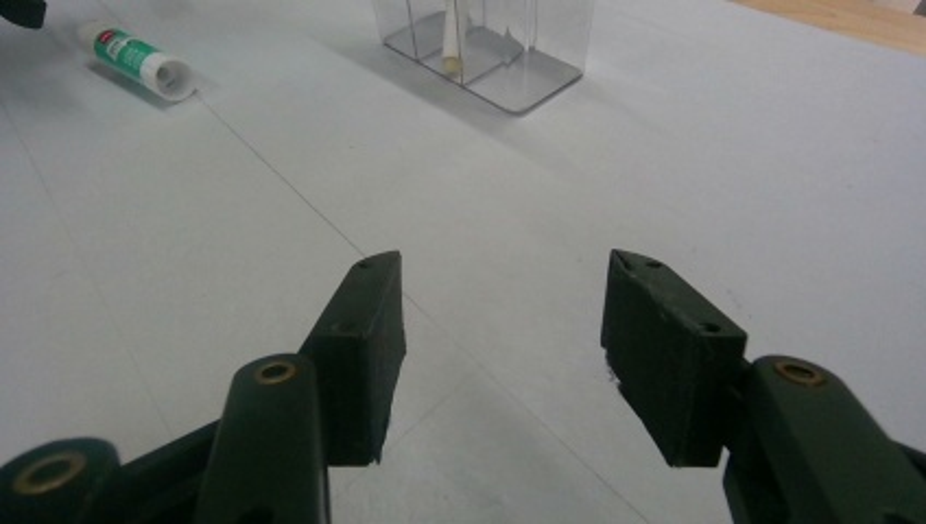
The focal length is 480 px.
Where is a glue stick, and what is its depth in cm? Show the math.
Location: (151, 68)
Edge pixels: (126, 76), (145, 44)
Apparent size = √((145 − 126)² + (76 − 44)²) = 37 px
True size ≈ 2.2 cm
Depth = focal length × true size ÷ apparent size = 480 × 2.2 ÷ 37 = 28.5 cm
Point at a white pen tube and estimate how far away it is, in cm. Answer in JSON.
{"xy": [450, 60], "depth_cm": 26.6}
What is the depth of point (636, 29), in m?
0.30
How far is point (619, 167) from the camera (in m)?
0.22
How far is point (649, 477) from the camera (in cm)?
14.1
